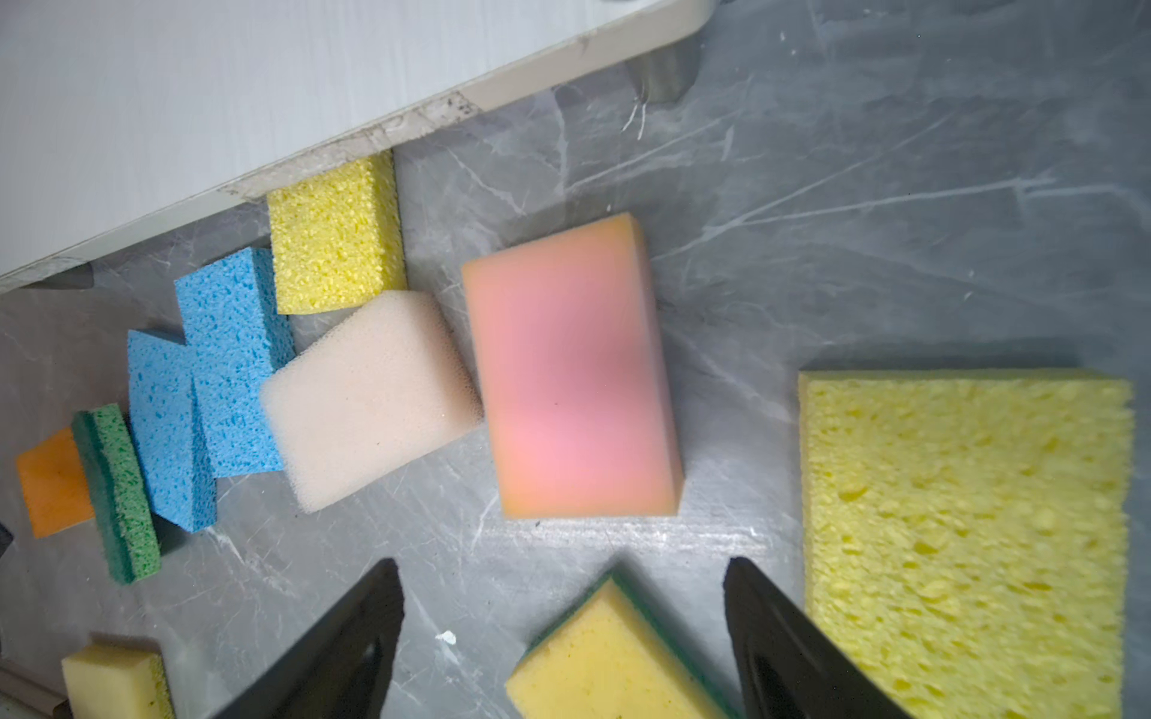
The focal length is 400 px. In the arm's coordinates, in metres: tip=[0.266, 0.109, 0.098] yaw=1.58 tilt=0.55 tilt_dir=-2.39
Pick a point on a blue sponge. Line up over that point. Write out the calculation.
Blue sponge: pixel (237, 333)
Spot straight below the gripper: (615, 485)
Error right in the image ≈ -0.231 m
Error up in the image ≈ 0.047 m
Image right, in the arm's axes = (cos(yaw), sin(yaw)) = (cos(1.58), sin(1.58)) = (-0.009, 1.000)
Image up, in the arm's axes = (-sin(yaw), cos(yaw)) = (-1.000, -0.009)
Move = error right · image right + error up · image up = -0.231 · (-0.009, 1.000) + 0.047 · (-1.000, -0.009) = (-0.045, -0.231) m
New position = tip + move = (0.266, 0.109) + (-0.045, -0.231) = (0.221, -0.122) m
Length of the move = √((-0.045)² + (-0.231)²) = 0.235 m
Lined up before moving (within 0.02 m)? 0.235 ≥ 0.02, so no
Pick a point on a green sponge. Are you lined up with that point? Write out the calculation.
Green sponge: pixel (110, 462)
Spot straight below the gripper: (615, 485)
Error right in the image ≈ -0.353 m
Error up in the image ≈ -0.038 m (measured parallel to the ground, though from here the point appears above the landing spot)
Image right, in the arm's axes = (cos(yaw), sin(yaw)) = (cos(1.58), sin(1.58)) = (-0.009, 1.000)
Image up, in the arm's axes = (-sin(yaw), cos(yaw)) = (-1.000, -0.009)
Move = error right · image right + error up · image up = -0.353 · (-0.009, 1.000) + (-0.038) · (-1.000, -0.009) = (0.041, -0.353) m
New position = tip + move = (0.266, 0.109) + (0.041, -0.353) = (0.307, -0.244) m
Length of the move = √(0.041² + (-0.353)²) = 0.355 m
Lined up (within 0.02 m)? 0.355 ≥ 0.02, so no
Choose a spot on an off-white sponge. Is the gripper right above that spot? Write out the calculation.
Off-white sponge: pixel (373, 398)
Spot straight below the gripper: (615, 485)
Error right in the image ≈ -0.117 m
Error up in the image ≈ 0.021 m
Image right, in the arm's axes = (cos(yaw), sin(yaw)) = (cos(1.58), sin(1.58)) = (-0.009, 1.000)
Image up, in the arm's axes = (-sin(yaw), cos(yaw)) = (-1.000, -0.009)
Move = error right · image right + error up · image up = -0.117 · (-0.009, 1.000) + 0.021 · (-1.000, -0.009) = (-0.020, -0.117) m
New position = tip + move = (0.266, 0.109) + (-0.020, -0.117) = (0.246, -0.008) m
Length of the move = √((-0.020)² + (-0.117)²) = 0.119 m
Lined up (within 0.02 m)? 0.119 ≥ 0.02, so no
